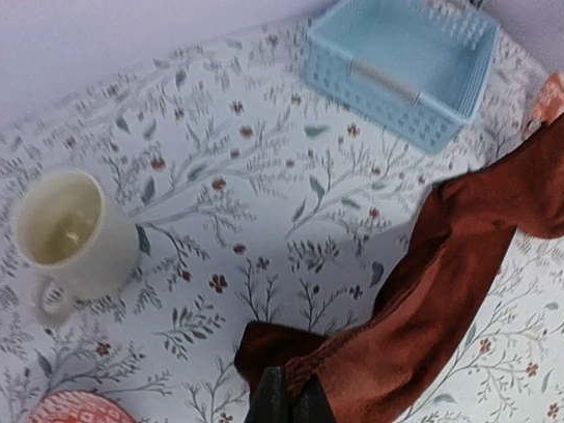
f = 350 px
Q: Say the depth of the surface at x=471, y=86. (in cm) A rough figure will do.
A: 41 cm
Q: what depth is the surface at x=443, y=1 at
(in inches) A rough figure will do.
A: 18 in
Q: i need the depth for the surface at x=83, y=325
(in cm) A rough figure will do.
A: 29 cm
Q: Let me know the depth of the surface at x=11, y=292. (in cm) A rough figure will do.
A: 29 cm
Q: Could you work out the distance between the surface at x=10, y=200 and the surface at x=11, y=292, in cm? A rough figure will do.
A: 11 cm
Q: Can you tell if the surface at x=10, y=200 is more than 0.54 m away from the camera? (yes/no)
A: no
